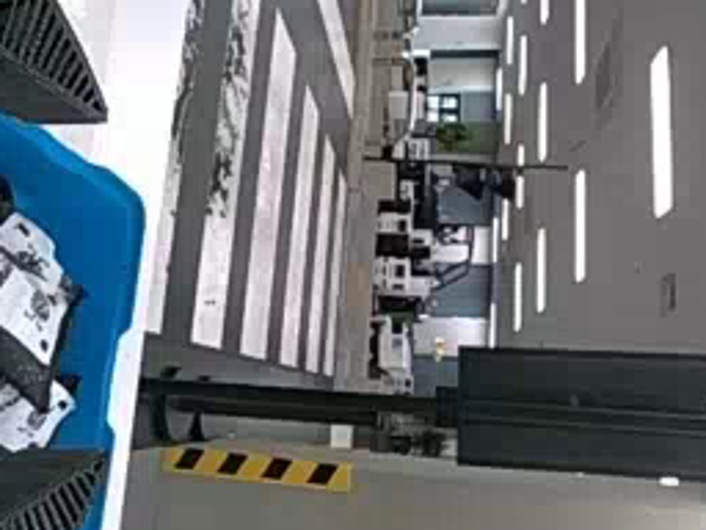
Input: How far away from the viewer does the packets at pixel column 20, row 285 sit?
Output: Close to 15.8 in.
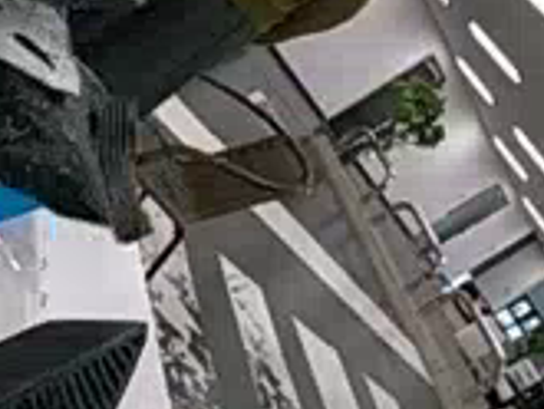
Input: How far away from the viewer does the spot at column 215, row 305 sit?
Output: Close to 123.3 in.
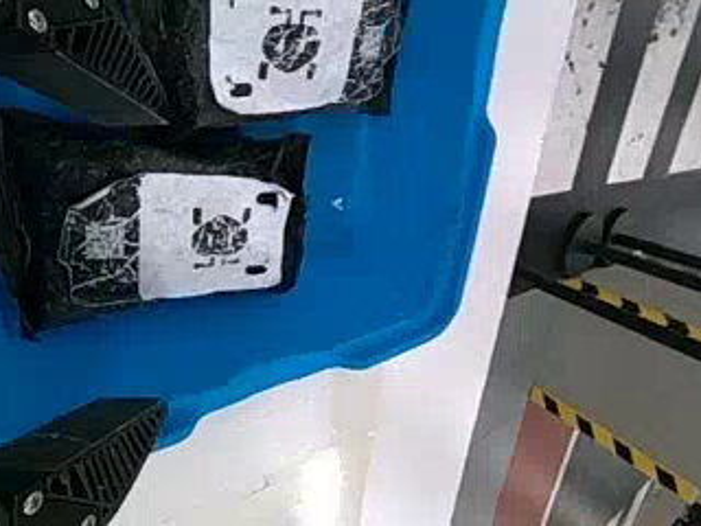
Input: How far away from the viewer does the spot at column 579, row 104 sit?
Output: Close to 72.9 in.
